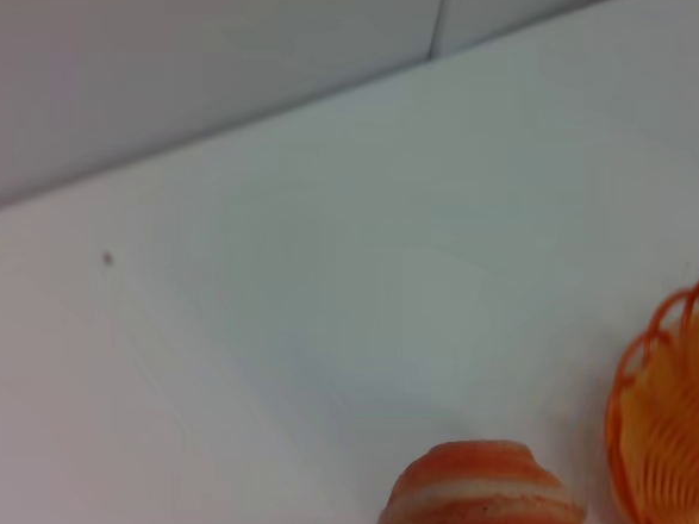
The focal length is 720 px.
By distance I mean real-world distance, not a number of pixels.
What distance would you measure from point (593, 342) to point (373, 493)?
134 mm

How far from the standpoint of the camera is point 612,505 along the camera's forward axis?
28.0 cm

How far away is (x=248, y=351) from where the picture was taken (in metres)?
0.307

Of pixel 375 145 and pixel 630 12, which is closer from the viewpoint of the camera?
pixel 375 145

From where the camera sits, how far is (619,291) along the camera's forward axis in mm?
365

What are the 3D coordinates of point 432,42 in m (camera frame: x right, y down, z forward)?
(0.056, -0.148, 0.493)

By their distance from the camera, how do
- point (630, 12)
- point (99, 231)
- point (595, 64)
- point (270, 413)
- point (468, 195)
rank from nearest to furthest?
point (270, 413) < point (99, 231) < point (468, 195) < point (595, 64) < point (630, 12)

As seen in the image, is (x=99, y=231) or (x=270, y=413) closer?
(x=270, y=413)

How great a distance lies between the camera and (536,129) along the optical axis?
0.462m

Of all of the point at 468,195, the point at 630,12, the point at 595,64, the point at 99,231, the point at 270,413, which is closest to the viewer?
the point at 270,413

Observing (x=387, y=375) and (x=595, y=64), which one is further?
(x=595, y=64)

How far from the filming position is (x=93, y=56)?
0.332 meters

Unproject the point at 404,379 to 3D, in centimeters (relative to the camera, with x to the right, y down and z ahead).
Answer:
(2.3, 5.0, 30.8)

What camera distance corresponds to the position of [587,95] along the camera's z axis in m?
0.501

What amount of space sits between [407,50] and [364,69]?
0.125 feet

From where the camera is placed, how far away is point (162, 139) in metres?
0.390

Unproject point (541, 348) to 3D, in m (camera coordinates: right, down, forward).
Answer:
(0.087, 0.039, 0.331)

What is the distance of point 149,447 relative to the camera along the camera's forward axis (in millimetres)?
270

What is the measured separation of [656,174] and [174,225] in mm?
287

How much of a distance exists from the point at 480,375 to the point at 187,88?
20.7cm

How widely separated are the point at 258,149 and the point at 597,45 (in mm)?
300

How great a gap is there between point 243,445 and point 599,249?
0.218 m

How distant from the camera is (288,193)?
38.4 cm
